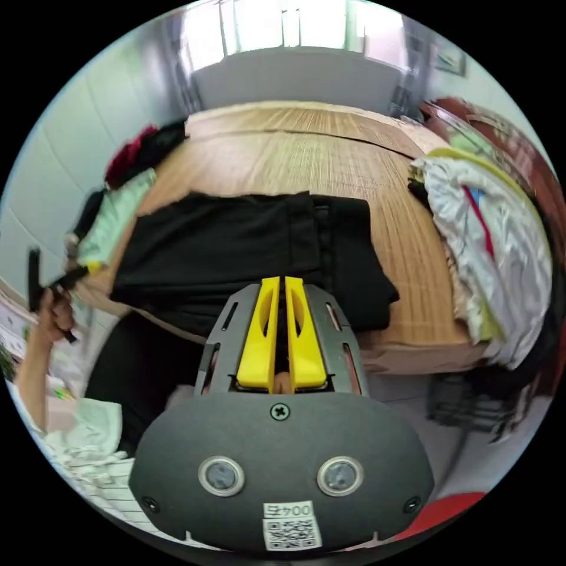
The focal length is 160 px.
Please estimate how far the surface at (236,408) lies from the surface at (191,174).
68.4 cm
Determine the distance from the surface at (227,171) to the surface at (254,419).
59.2 cm
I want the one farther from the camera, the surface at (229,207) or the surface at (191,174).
the surface at (191,174)
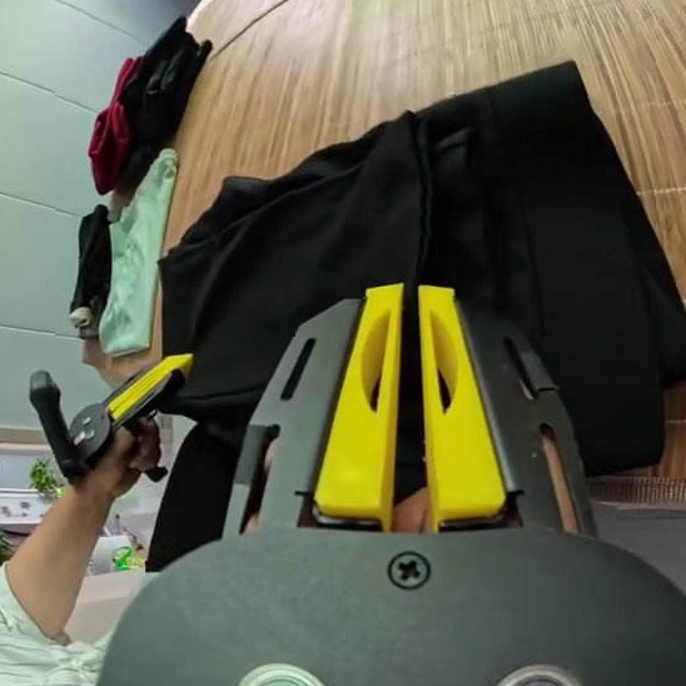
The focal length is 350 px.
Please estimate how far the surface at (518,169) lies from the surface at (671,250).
11.2 cm
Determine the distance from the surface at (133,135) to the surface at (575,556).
114.9 cm
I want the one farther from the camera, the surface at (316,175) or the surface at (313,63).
the surface at (313,63)
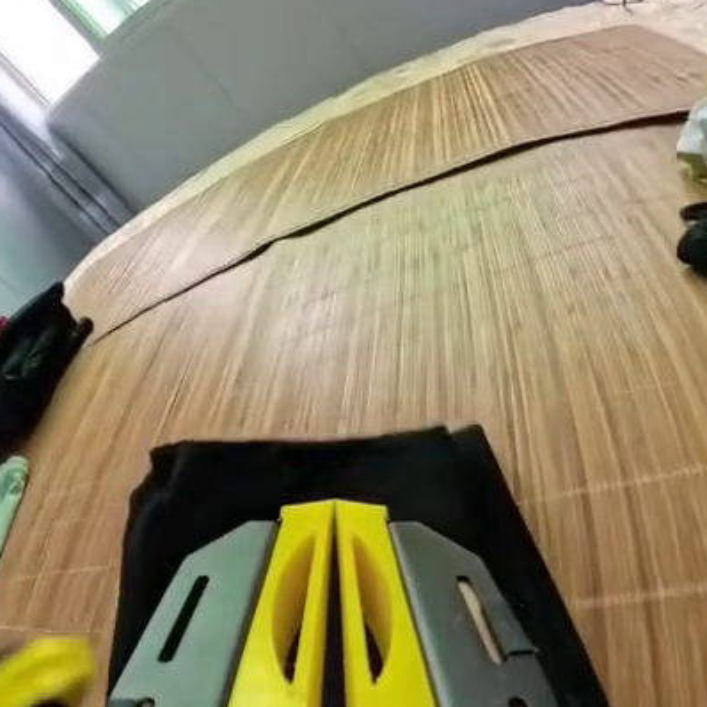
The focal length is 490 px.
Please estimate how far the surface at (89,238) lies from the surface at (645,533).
295.1 cm
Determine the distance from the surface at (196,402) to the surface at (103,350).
45.7 cm
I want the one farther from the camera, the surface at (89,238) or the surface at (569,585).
the surface at (89,238)
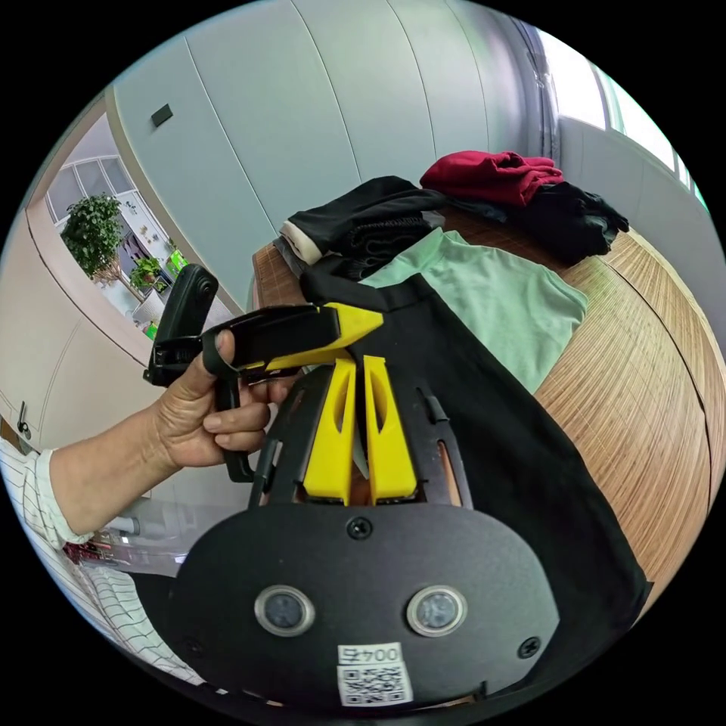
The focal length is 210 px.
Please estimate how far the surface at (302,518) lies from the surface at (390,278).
44.4 cm
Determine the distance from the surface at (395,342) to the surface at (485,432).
19.2 cm
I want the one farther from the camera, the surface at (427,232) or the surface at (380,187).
the surface at (380,187)
